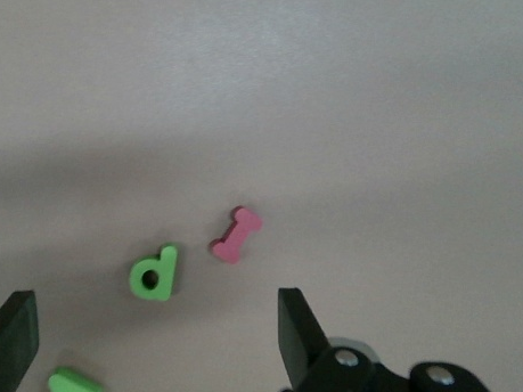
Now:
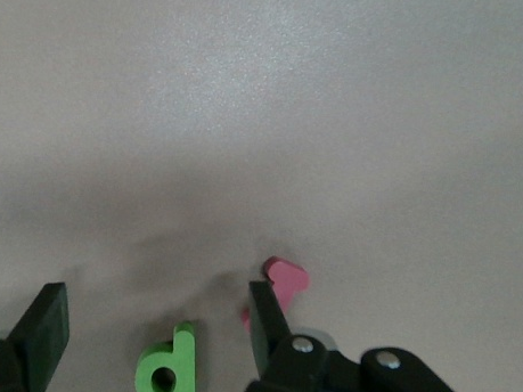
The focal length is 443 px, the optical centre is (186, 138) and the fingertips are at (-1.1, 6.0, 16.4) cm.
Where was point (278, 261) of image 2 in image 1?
[242, 208]
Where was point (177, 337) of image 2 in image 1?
[164, 251]
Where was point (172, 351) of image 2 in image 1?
[159, 260]
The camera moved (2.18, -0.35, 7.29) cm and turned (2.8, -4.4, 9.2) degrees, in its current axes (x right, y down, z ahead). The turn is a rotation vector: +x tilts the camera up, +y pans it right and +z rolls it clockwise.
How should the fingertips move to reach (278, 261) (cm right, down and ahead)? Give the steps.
Match in image 1: (242, 208)
Lens distortion: small
Corrected for the turn = (242, 208) rotated by (-2.8, 4.4, -9.2) degrees = (290, 219)
Disparity in y = 219 - 261 = -42 px
Pixels from centre = 219 - 138 = 81 px
Depth = (focal length * move down - pixels from centre * move ahead) / disparity = (443 * (-0.35) - 81 * 7.29) / (-42) = (-155.05 - 590.49) / (-42) = -745.54 / (-42) = 17.8 cm
Right of the camera = (x - centre x) * depth / focal length = (278 - 186) * 17.8 / 443 = 3.7 cm
Down from the camera = (y - centre y) * depth / focal length = (261 - 138) * 17.8 / 443 = 4.9 cm
Offset = (right, down, depth) - fingertips = (3.7, 4.9, 17.8) - (-1.1, 6.0, 16.4) = (4.8, -1.1, 1.4) cm
Between the fingers? maybe
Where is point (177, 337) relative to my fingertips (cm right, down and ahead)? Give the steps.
Match in image 1: (164, 251)
Lens distortion: small
Corrected for the turn = (164, 251) rotated by (-2.8, 4.4, -9.2) degrees = (218, 274)
Disparity in y = 274 - 337 = -63 px
Pixels from centre = 274 - 138 = 136 px
Depth = (focal length * move down - pixels from centre * move ahead) / disparity = (443 * (-0.35) - 136 * 7.29) / (-63) = (-155.05 - 991.44) / (-63) = -1146.49 / (-63) = 18.2 cm
Right of the camera = (x - centre x) * depth / focal length = (177 - 186) * 18.2 / 443 = -0.4 cm
Down from the camera = (y - centre y) * depth / focal length = (337 - 138) * 18.2 / 443 = 8.2 cm
Offset = (right, down, depth) - fingertips = (-0.4, 8.2, 18.2) - (-1.1, 6.0, 16.4) = (0.7, 2.2, 1.8) cm
Between the fingers? no
